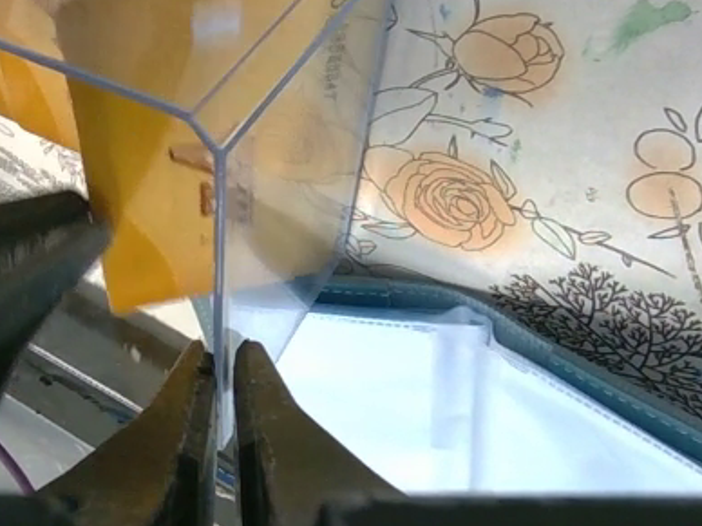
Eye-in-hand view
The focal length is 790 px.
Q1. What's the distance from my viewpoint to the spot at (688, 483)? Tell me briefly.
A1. The depth is 166 millimeters.

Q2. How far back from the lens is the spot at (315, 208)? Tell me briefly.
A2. I'd estimate 166 millimeters.

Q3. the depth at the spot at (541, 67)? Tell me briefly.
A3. Roughly 143 millimeters from the viewpoint.

